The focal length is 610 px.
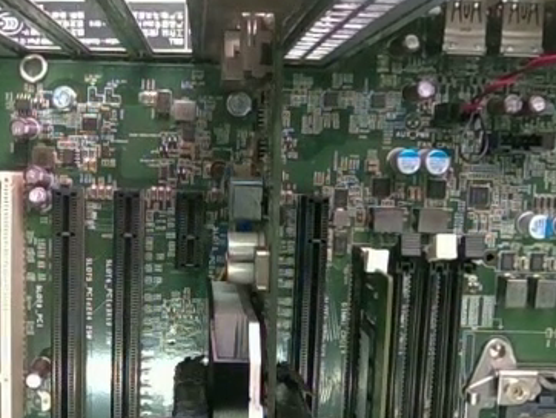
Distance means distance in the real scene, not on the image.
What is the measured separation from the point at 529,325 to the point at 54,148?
174 millimetres

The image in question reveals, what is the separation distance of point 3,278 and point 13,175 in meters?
0.03

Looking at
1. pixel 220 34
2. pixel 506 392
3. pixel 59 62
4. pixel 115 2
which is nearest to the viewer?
pixel 115 2

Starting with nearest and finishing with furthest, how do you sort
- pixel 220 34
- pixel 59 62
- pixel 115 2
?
pixel 115 2
pixel 220 34
pixel 59 62

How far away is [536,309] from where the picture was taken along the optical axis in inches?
8.69

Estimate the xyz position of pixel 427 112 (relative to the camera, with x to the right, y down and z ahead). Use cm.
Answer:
(5.0, -3.2, 21.0)

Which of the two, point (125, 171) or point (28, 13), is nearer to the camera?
point (28, 13)

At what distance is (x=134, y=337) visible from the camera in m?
0.20

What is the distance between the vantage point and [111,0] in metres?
0.12

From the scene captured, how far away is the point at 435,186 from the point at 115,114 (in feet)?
0.36

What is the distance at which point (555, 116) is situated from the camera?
21.5 cm

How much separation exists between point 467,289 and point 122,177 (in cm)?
12.5

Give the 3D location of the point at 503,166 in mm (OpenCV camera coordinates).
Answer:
(76, -15, 215)

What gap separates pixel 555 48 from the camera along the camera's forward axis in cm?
19.5

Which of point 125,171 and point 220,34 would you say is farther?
point 125,171

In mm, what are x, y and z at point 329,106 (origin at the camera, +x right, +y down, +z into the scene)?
(17, -34, 206)

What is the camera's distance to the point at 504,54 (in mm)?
196

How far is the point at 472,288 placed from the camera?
0.22 m

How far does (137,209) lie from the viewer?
20.1 cm

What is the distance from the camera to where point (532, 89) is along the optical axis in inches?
8.33

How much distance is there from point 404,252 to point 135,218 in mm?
88

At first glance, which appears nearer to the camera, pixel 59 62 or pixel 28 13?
pixel 28 13
